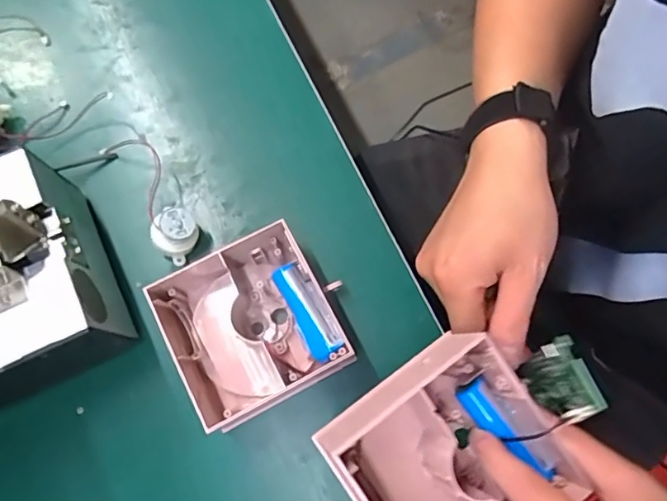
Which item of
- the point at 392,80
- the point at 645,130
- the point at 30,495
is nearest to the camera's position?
the point at 645,130

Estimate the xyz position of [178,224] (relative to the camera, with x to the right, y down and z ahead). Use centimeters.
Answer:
(-10.6, -1.8, 37.7)

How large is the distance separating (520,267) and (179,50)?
328mm

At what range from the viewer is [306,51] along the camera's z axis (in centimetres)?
115.2

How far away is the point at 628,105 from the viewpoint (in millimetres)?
282

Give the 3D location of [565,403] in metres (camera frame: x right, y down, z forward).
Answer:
(0.129, 0.085, 0.295)

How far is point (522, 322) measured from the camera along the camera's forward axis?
12.05 inches

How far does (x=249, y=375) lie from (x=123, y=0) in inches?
12.95

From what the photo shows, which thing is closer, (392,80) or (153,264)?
(153,264)

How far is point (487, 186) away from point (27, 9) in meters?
0.402

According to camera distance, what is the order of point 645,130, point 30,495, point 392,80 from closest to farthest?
point 645,130
point 30,495
point 392,80

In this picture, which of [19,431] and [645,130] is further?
[19,431]

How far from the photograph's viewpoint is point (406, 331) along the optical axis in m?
0.376

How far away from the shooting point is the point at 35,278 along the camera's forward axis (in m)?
0.316

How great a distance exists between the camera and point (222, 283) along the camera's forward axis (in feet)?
1.263

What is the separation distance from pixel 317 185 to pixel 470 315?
0.160 m

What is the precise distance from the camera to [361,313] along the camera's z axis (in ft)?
1.265

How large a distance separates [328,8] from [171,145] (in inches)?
33.16

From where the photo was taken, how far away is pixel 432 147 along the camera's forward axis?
0.554 metres

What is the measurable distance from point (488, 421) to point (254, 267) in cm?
18.6

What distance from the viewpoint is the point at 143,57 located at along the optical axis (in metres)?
0.444

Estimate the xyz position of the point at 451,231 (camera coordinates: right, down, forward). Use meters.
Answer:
(0.070, -0.011, 0.315)
